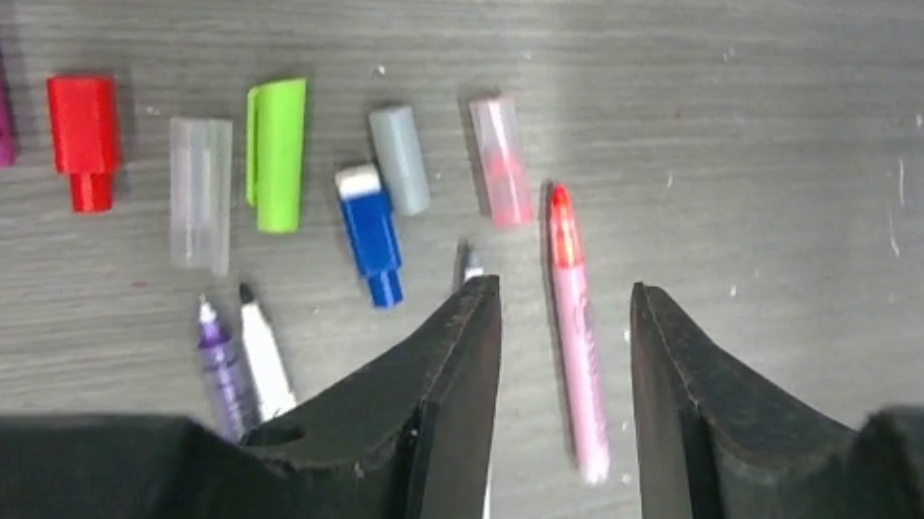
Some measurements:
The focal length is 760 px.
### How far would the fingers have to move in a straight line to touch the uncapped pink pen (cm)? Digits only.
10.1

